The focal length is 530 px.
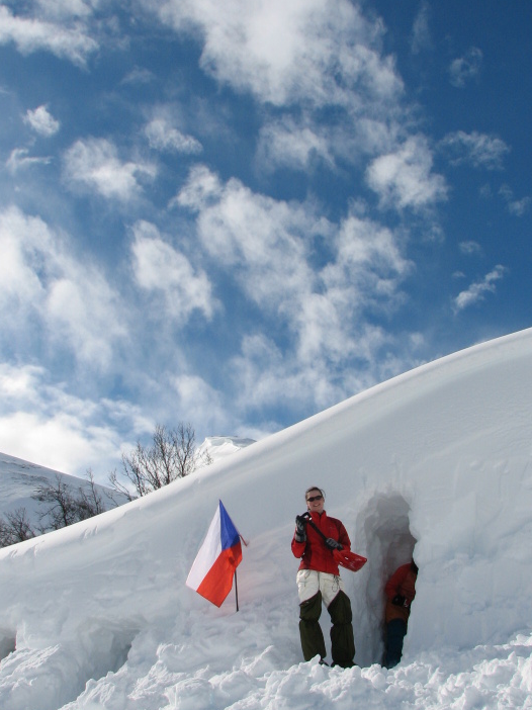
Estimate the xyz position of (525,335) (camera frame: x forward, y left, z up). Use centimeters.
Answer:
(651, -312, 22)

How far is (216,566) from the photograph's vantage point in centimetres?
496

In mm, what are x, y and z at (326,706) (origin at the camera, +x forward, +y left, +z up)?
(3232, -367, -2159)

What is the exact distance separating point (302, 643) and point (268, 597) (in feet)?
2.69

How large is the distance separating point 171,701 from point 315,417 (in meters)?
3.86

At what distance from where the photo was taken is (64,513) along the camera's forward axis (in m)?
30.0

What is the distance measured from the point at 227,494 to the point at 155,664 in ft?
6.39

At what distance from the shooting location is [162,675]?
4249 millimetres

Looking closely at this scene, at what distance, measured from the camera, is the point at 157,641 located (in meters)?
4.75

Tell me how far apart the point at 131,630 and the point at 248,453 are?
2278 mm

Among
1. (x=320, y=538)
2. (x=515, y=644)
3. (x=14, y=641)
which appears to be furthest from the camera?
(x=14, y=641)

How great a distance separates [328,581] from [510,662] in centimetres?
144

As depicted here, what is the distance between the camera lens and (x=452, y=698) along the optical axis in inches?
125

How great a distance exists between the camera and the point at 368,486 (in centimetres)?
545

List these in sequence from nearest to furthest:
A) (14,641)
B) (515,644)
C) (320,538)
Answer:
1. (515,644)
2. (320,538)
3. (14,641)

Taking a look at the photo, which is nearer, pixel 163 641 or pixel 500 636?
pixel 500 636

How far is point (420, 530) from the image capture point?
15.7 feet

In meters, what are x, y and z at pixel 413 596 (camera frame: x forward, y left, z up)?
(5.23, -1.44, -2.38)

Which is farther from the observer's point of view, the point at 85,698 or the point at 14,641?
the point at 14,641

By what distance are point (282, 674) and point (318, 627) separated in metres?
0.60

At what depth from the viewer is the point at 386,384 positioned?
6811 mm

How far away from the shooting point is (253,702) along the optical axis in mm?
3454

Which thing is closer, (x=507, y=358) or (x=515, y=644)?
(x=515, y=644)
